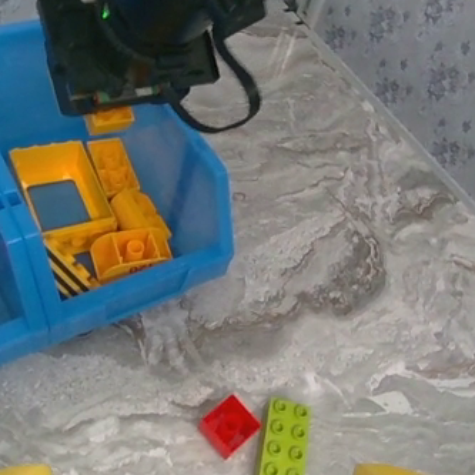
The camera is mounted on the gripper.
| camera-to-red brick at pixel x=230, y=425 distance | 0.40m |
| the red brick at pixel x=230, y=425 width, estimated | 0.04m |
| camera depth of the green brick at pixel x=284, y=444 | 0.40m |
